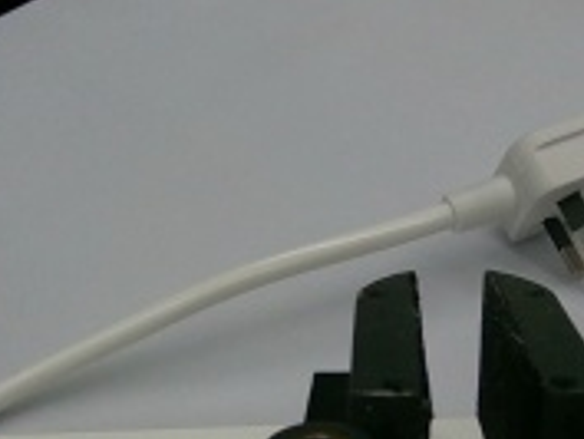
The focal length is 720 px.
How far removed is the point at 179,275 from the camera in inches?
8.82

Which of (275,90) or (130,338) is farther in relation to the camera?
(275,90)

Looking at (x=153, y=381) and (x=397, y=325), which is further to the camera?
(x=153, y=381)

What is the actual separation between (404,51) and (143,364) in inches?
6.57

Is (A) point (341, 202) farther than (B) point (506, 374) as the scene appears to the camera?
Yes

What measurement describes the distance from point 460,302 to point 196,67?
18.4cm

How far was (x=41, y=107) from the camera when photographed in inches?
12.96

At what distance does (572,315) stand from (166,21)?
0.857 ft

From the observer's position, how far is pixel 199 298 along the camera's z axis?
18.2 cm

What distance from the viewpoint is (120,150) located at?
288mm

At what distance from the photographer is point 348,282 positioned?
0.668 feet

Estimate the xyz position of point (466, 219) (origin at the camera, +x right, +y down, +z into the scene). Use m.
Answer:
(0.045, 0.000, 0.180)

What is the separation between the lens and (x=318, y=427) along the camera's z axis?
0.071 meters

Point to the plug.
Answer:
(565, 179)

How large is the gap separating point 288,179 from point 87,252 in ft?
0.229

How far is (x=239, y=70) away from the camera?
1.027 ft

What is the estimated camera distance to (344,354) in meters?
0.183

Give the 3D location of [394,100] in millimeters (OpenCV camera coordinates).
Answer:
(39, -44, 268)
